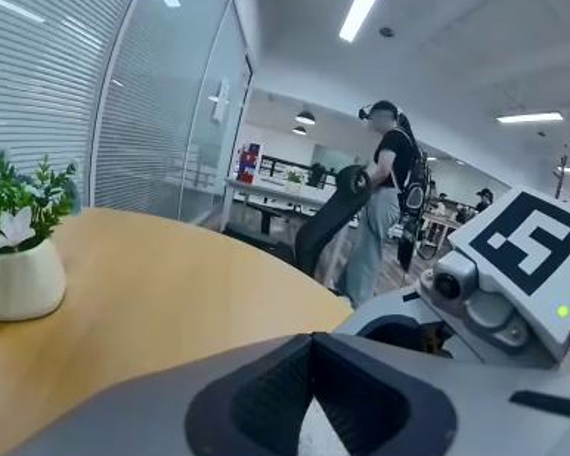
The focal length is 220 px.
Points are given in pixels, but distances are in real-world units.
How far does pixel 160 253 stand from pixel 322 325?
0.32 metres

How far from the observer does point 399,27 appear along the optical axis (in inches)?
88.38

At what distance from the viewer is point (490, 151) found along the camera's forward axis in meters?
3.27

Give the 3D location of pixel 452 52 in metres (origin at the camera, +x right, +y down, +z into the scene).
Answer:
(2.485, -2.672, 2.253)

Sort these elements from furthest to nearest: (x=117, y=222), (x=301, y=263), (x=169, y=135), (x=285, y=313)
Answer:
(x=169, y=135), (x=301, y=263), (x=117, y=222), (x=285, y=313)

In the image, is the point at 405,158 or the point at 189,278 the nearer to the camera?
the point at 189,278

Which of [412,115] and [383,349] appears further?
[412,115]

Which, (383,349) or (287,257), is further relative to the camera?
(287,257)

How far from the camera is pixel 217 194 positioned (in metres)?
3.20

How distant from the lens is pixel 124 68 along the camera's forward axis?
81.7 centimetres

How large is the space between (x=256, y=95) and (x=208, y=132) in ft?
6.53

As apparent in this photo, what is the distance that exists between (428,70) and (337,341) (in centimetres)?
450.4

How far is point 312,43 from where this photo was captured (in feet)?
9.48

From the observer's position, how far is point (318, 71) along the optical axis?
3114 mm

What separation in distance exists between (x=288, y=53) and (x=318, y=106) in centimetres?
100.9

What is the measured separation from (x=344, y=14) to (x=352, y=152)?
238.4cm

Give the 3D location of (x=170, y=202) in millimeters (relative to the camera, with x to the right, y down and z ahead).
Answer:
(-974, -207, 1793)

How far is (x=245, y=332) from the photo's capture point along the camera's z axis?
26.6 cm

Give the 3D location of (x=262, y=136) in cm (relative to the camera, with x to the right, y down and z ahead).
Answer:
(-45.5, -174.6, 405.5)

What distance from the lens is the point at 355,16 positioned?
1844mm

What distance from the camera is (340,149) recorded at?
4019 mm

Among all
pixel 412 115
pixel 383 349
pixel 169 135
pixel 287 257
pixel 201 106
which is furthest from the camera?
pixel 412 115

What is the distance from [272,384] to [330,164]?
4331mm
